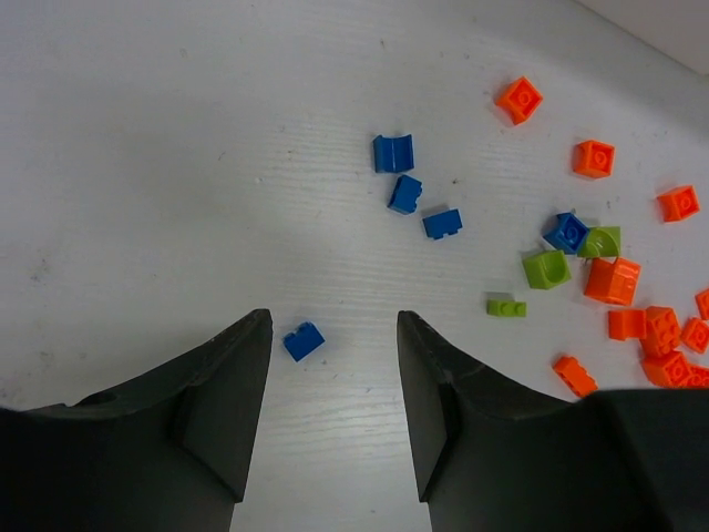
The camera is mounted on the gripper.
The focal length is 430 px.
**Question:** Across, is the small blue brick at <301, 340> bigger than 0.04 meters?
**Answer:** no

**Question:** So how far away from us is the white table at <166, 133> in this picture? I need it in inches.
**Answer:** roughly 7.1 inches

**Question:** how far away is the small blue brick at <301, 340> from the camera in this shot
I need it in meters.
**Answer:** roughly 0.188 meters

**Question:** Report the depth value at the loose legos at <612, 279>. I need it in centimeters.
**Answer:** roughly 22.0 centimeters

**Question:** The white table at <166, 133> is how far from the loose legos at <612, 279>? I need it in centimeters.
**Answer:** roughly 22.2 centimeters

